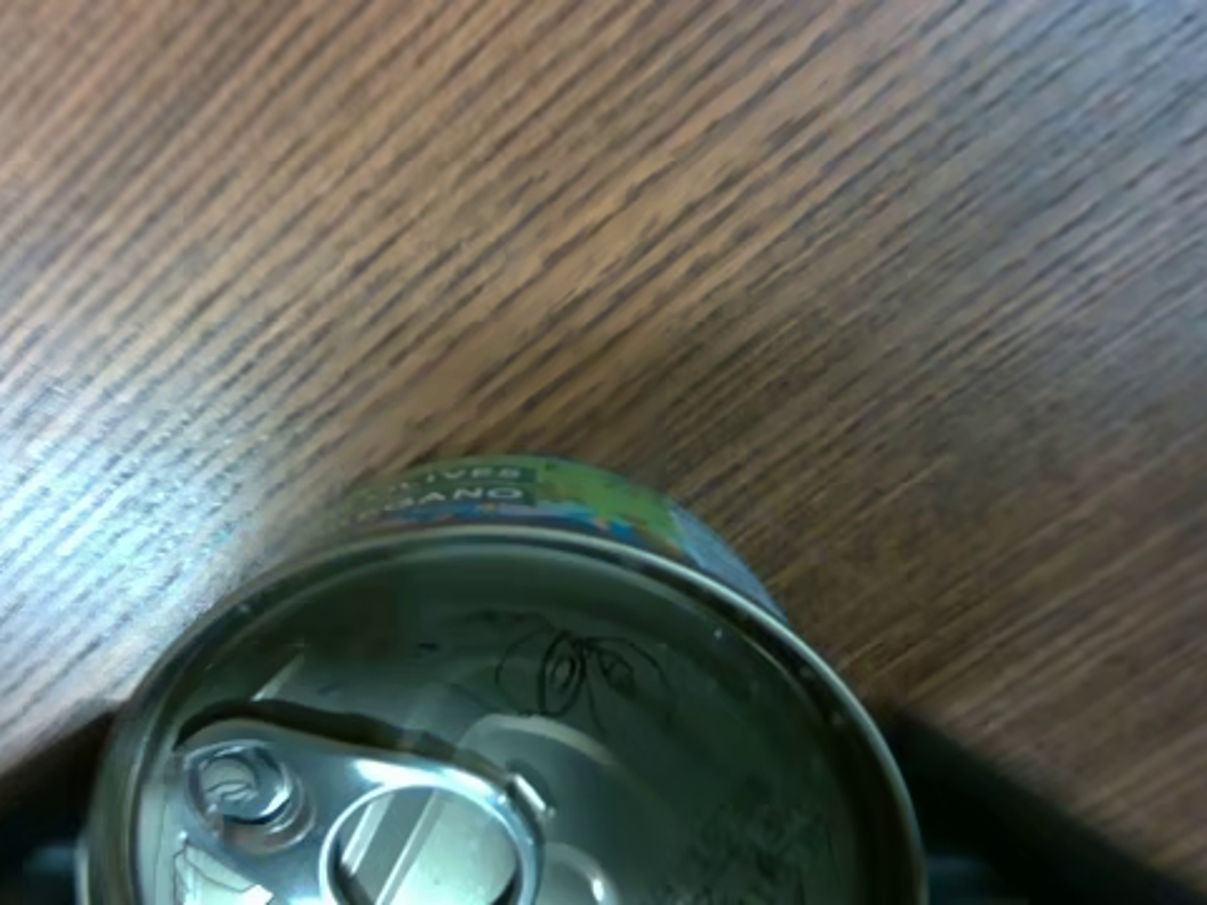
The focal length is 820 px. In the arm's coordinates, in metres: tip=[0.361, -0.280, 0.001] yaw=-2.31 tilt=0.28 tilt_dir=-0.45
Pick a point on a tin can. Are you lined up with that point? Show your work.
Tin can: at (509, 707)
Spot straight below the gripper: (498, 743)
Gap right in the picture: about 0.003 m
Gap up in the picture: about 0.015 m
Picture right, in the arm's axes = (cos(yaw), sin(yaw)) = (cos(-2.31), sin(-2.31)) = (-0.674, -0.739)
Picture up, in the arm's axes = (-sin(yaw), cos(yaw)) = (0.739, -0.674)
Move = gap right * picture right + gap up * picture up = 0.003 * (-0.674, -0.739) + 0.015 * (0.739, -0.674) = (0.009, -0.012) m
Goal = tip + move = (0.361, -0.280) + (0.009, -0.012) = (0.370, -0.292) m
Length of the move = sqrt(0.009^2 + (-0.012)^2) = 0.015 m
Lined up (within 0.02 m)? 0.015 < 0.02, so yes
